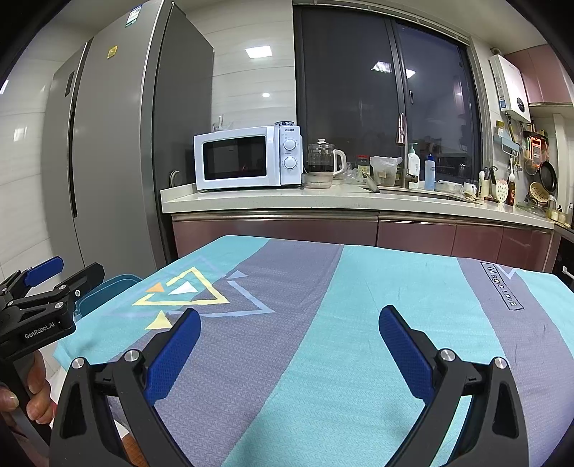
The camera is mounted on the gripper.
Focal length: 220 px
Prompt: Please tell me the depth of point (x=221, y=73) as seen from the camera.
(A) 440 millimeters
(B) 968 millimeters
Response: (B)

Prompt: Please tell me the depth of point (x=280, y=339) as seen from the camera.
(A) 226 millimeters
(B) 881 millimeters
(C) 446 millimeters
Response: (A)

Prompt: Please tell me the depth of point (x=246, y=198) as seen from the camera.
(A) 1283 millimeters
(B) 683 millimeters
(C) 2411 millimeters
(D) 363 millimeters
Response: (B)

Prompt: Please tell me the depth of point (x=465, y=285) as seen from the camera.
(A) 291 millimeters
(B) 95 millimeters
(C) 166 millimeters
Response: (A)

Prompt: Please tell me the depth of point (x=454, y=343) as seen from the camera.
(A) 185 millimeters
(B) 386 millimeters
(C) 128 millimeters
(D) 267 millimeters
Response: (A)

Prompt: Please tell me the depth of point (x=159, y=106) as seen from the camera.
(A) 383 millimeters
(B) 923 millimeters
(C) 594 millimeters
Response: (C)

